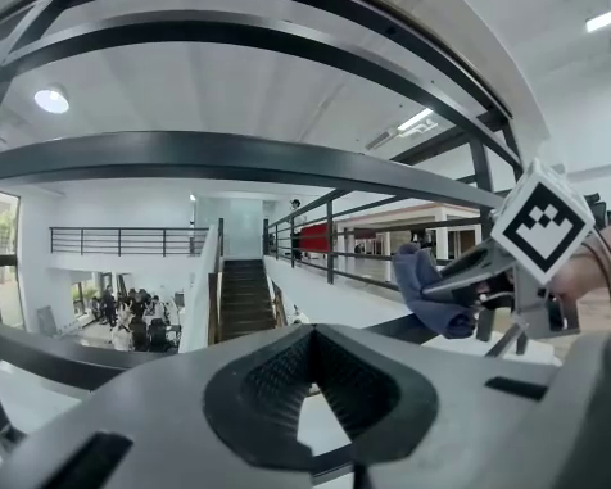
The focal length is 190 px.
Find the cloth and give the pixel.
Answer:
[420, 284]

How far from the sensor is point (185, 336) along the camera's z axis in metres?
2.002

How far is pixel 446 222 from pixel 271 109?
189.90 inches

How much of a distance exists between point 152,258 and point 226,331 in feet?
11.616

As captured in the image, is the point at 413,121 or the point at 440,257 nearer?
the point at 440,257

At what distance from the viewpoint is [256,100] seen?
3.721 metres

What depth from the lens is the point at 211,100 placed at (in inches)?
139.77

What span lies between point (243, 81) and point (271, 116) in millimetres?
1319

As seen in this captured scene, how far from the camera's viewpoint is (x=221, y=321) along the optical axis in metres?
4.201

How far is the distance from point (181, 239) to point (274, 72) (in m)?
5.458

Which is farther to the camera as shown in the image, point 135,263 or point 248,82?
point 135,263

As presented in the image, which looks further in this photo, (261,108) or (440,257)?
(261,108)

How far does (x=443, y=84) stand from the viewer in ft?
8.192

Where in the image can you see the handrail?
[218, 154]

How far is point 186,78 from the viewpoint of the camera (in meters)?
2.752

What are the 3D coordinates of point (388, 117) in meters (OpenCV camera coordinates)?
(2.011, -3.074, 3.921)

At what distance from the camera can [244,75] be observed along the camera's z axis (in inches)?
114.60

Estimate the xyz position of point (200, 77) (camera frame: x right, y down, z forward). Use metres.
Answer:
(-2.120, -3.263, 2.803)

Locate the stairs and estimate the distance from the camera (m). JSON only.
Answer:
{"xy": [241, 297], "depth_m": 4.886}

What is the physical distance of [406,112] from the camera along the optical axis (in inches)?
142.01
